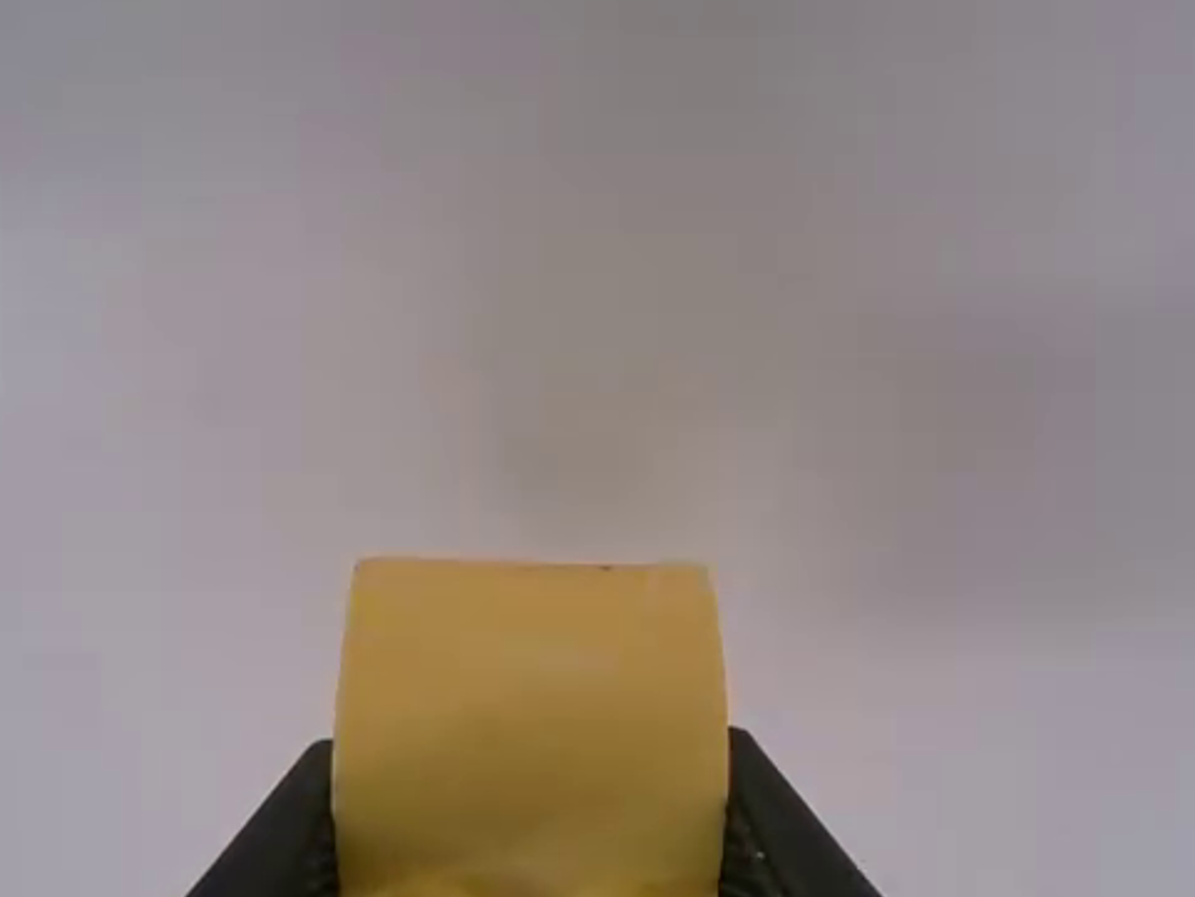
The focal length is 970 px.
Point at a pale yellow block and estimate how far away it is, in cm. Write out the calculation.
Position in the image: (530, 731)
Edge pixels: (334, 793), (724, 793)
Span in the image = 724 − 334 = 390 px
Physical span ≈ 3.1 cm
Depth = focal length × physical span ÷ span in the image = 970 × 3.1 ÷ 390 = 7.7 cm
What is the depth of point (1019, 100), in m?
0.117
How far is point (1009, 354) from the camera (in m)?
0.129
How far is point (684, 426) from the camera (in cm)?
13.8
